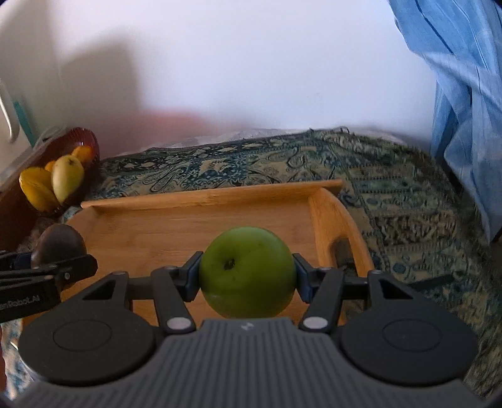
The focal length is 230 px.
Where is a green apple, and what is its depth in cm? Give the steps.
Position in the image: (246, 269)
Edges: (199, 272), (295, 272)
Size in pixels = 295 - 199 = 96 px
Real size: about 4.8 cm
Distance from the camera = focal length * real size / size in pixels = 230 * 4.8 / 96 = 11.5 cm
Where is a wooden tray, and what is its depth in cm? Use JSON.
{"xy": [136, 235], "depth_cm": 26.3}
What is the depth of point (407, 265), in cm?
18.9
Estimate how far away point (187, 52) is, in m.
0.420
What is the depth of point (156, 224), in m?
0.273
